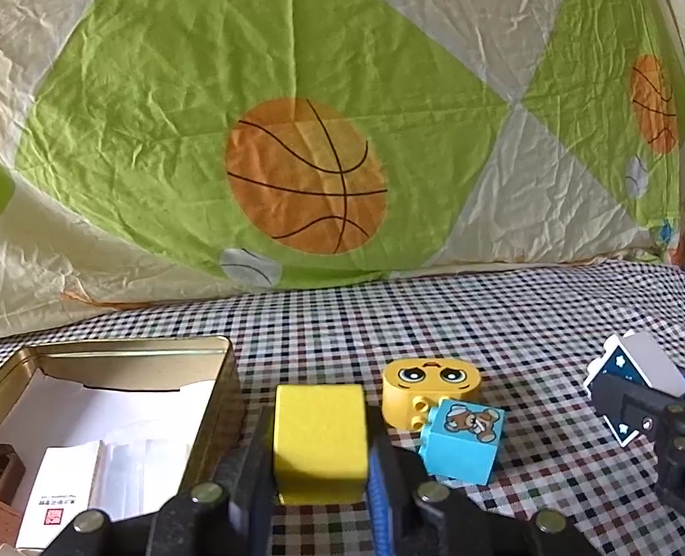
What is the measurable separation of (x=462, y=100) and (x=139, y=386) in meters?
0.405

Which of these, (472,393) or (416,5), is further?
(416,5)

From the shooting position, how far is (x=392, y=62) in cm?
34.2

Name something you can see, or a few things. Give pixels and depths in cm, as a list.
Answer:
- white card box (59, 490): 13.6 cm
- white block (649, 366): 12.4 cm
- open gold tin (222, 395): 20.1 cm
- checked cloth (522, 331): 33.6 cm
- basketball-print quilt (305, 178): 36.3 cm
- plain yellow block (321, 439): 9.3 cm

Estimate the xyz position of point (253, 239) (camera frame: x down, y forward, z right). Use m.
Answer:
(-0.039, 0.377, -0.087)

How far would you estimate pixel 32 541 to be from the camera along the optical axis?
0.103 metres

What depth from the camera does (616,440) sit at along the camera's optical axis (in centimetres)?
19.5

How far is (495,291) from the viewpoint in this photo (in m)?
0.417

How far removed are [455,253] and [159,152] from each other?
33.1 cm

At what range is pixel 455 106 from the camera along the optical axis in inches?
14.58

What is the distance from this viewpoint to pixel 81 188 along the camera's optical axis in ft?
1.051

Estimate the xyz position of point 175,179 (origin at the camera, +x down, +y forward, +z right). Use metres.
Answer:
(-0.096, 0.335, -0.154)

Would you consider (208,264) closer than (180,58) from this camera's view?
No

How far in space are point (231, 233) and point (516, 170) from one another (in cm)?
32.3

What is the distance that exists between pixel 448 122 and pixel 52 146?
40.2 centimetres

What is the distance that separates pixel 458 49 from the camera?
34.9cm

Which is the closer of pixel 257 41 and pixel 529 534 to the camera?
pixel 529 534

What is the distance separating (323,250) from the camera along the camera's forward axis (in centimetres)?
39.6
